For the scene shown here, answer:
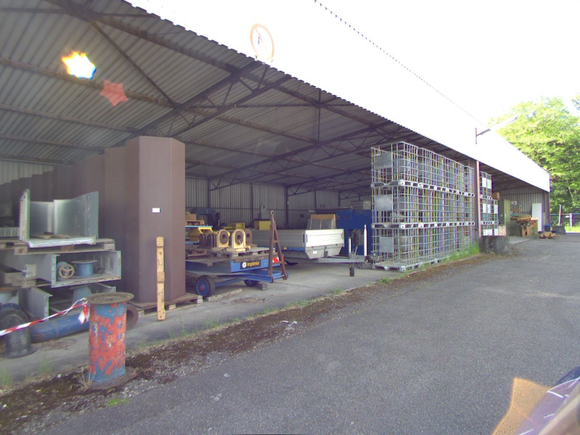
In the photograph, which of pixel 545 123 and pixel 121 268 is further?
pixel 545 123

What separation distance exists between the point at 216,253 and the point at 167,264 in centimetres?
159

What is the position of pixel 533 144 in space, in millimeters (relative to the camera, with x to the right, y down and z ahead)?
(27931, -8108, 43073)

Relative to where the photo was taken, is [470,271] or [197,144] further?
[197,144]

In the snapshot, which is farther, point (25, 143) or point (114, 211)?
point (25, 143)

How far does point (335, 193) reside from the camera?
3353 cm

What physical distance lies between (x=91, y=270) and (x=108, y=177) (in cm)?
176

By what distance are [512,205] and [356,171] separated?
14.7 m

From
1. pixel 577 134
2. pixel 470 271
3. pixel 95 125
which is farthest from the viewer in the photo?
pixel 577 134

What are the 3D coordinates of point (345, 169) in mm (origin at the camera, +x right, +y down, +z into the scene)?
(3654, -3088, 23991)

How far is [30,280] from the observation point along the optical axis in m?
4.91

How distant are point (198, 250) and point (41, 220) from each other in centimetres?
290

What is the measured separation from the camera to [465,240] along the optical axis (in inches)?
550

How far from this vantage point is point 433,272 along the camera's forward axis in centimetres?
981

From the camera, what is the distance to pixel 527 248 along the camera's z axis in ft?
57.7

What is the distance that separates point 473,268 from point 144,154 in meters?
9.74

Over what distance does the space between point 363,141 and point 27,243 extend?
43.3ft

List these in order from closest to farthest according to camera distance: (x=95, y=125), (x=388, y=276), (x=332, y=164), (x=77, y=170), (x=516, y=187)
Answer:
1. (x=77, y=170)
2. (x=388, y=276)
3. (x=95, y=125)
4. (x=332, y=164)
5. (x=516, y=187)

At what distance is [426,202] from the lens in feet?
36.1

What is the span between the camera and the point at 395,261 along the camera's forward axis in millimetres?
10929

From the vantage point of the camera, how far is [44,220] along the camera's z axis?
6395mm

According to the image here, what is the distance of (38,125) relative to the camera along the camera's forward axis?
464 inches

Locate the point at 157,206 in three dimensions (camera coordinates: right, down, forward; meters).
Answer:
(-2.08, -0.17, 5.54)
